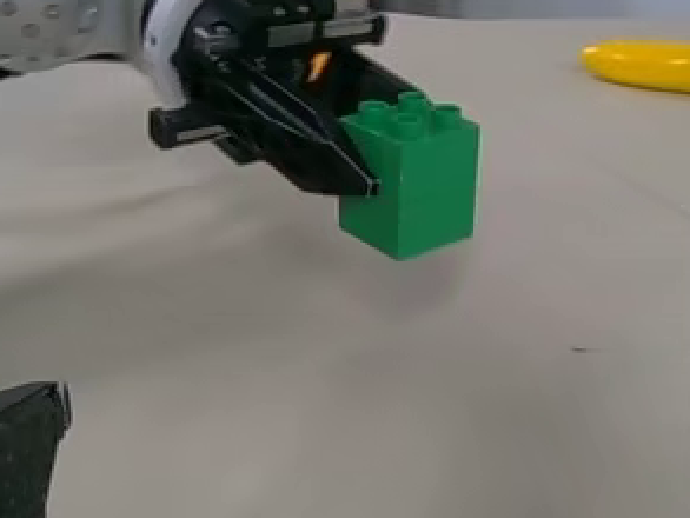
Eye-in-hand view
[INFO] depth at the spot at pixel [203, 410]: 0.29m
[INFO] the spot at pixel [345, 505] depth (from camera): 0.25m
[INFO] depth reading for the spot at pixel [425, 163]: 0.32m
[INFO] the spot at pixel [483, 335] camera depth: 0.34m
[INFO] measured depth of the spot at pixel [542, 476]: 0.27m
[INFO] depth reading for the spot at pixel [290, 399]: 0.29m
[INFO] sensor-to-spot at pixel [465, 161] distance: 0.33m
